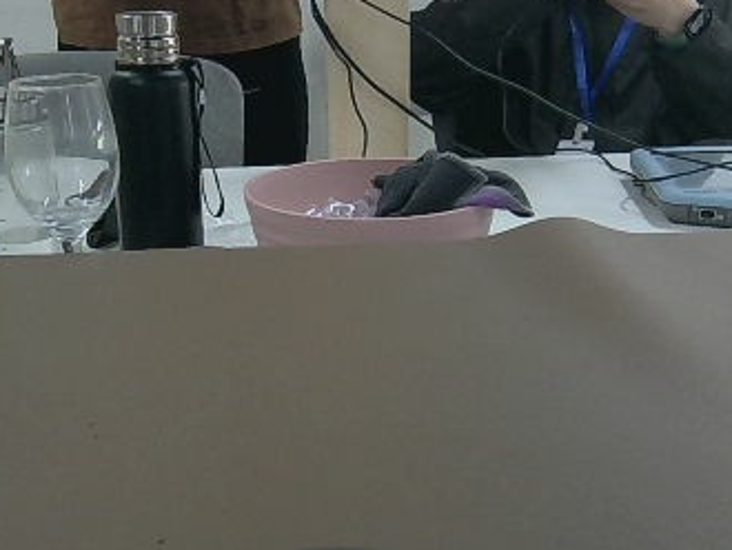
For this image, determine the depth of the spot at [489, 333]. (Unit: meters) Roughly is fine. 0.49 m
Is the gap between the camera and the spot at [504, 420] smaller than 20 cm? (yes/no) No
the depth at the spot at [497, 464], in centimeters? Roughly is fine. 38 cm
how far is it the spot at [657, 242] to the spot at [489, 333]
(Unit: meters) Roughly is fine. 0.18 m
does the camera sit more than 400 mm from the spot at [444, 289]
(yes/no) Yes
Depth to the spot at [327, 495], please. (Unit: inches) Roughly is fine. 14 in
